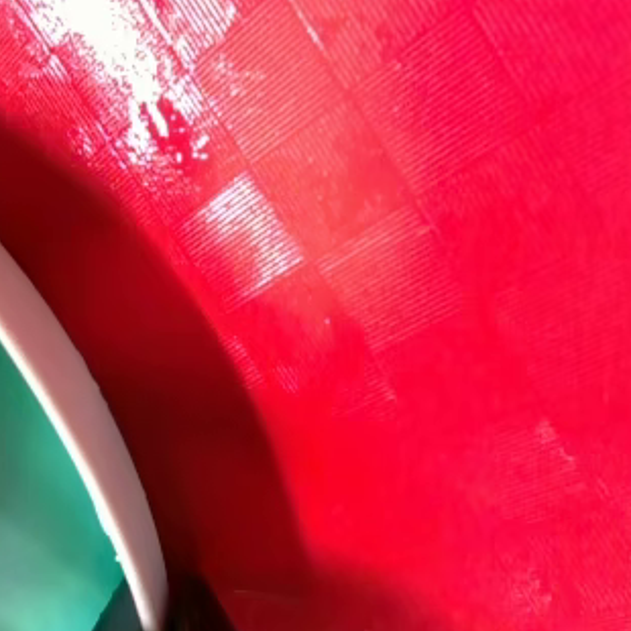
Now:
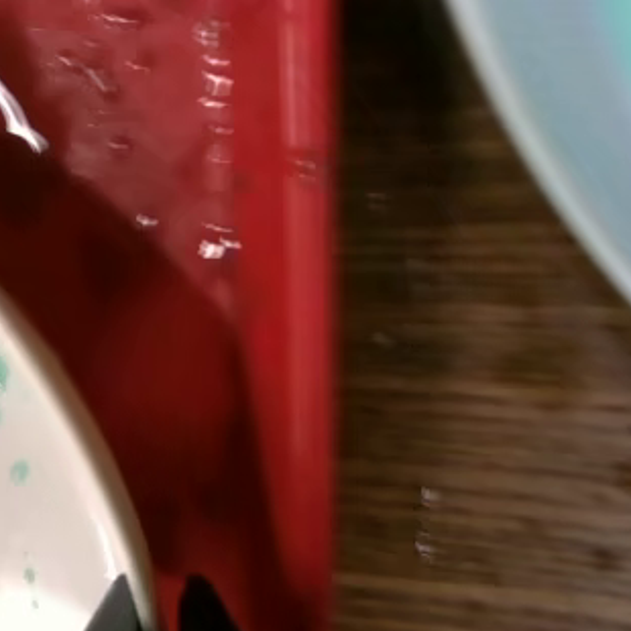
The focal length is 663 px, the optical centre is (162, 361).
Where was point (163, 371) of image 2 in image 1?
out of view
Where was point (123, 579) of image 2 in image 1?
moved
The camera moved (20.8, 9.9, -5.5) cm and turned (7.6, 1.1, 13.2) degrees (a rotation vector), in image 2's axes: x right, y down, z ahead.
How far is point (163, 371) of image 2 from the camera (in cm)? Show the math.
Match in image 1: out of view, so can't triangulate
Depth by eye ~ 9.2 cm
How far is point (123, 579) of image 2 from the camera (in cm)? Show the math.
Match in image 1: it moved, so can't triangulate
Depth by eye ~ 8.8 cm
